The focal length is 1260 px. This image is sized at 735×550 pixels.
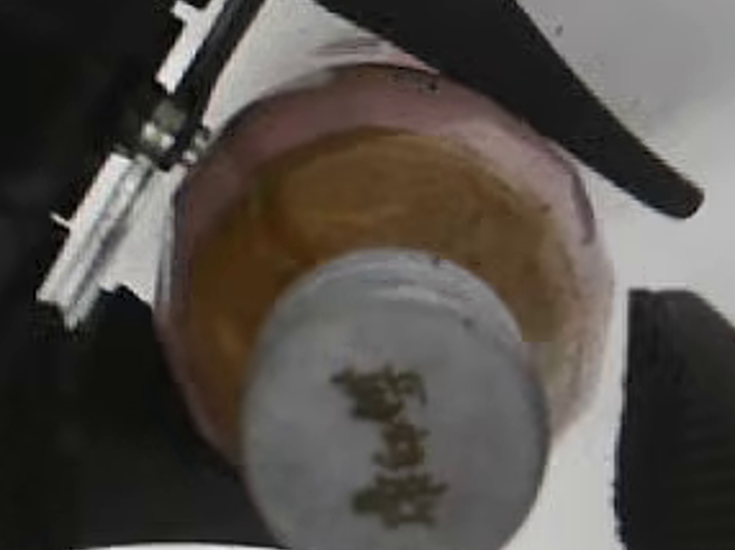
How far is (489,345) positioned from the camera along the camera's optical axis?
121 millimetres

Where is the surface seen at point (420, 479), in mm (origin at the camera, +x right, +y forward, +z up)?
(5, 122, -19)

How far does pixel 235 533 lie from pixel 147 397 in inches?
0.93

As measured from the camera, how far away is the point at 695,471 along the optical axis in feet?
0.33

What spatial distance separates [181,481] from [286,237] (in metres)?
0.04

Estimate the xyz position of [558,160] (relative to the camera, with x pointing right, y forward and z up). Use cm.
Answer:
(2.7, 17.7, 1.6)

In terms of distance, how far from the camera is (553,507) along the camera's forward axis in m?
0.35

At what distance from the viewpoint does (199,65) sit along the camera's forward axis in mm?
174

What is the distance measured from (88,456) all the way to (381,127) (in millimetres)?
61

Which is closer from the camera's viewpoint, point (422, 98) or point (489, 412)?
point (489, 412)

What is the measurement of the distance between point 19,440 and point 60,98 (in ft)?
0.18

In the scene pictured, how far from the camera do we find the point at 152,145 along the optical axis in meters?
0.16

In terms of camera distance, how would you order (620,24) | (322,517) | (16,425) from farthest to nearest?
(620,24) → (322,517) → (16,425)

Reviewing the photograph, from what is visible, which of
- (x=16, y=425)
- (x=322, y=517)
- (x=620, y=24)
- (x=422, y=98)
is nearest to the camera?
(x=16, y=425)

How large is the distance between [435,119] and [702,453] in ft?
0.25

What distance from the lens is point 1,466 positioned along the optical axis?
3.95 inches

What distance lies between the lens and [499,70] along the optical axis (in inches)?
6.97

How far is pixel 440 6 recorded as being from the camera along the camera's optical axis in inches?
6.77

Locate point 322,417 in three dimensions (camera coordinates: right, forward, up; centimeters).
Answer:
(-0.4, 12.1, -1.3)

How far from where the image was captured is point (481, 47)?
0.575ft

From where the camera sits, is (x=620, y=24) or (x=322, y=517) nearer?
(x=322, y=517)

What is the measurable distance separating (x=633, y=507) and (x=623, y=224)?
21.8 cm
